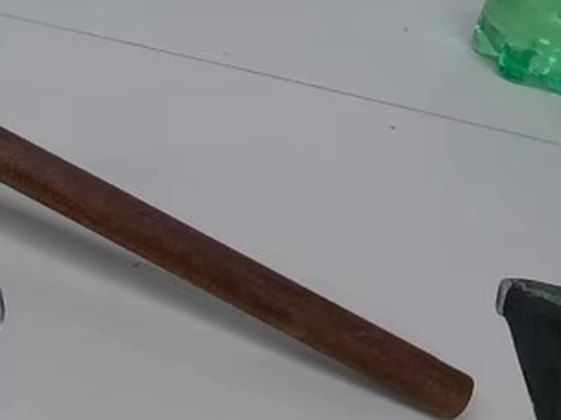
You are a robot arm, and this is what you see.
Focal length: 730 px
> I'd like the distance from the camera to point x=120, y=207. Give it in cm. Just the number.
17.2
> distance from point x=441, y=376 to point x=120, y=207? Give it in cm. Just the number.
8.7
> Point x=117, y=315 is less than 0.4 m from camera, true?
yep
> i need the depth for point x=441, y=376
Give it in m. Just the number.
0.179
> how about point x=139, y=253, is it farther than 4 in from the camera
yep
